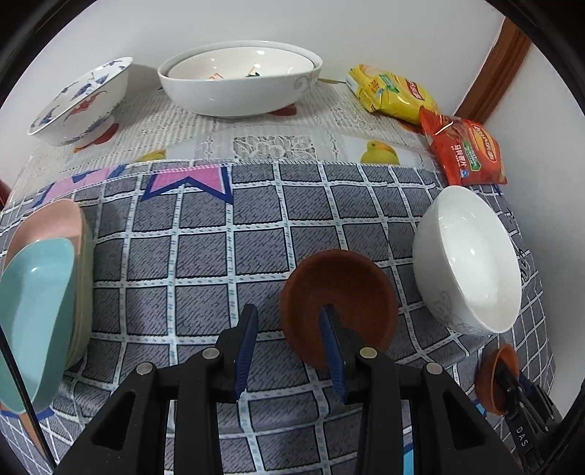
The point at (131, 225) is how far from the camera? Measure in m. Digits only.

0.15

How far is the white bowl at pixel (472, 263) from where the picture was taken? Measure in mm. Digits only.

157

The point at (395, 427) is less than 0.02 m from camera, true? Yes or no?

no

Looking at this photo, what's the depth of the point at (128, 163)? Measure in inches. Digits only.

7

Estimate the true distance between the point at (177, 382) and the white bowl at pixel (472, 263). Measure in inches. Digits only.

9

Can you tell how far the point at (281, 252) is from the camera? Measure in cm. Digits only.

16

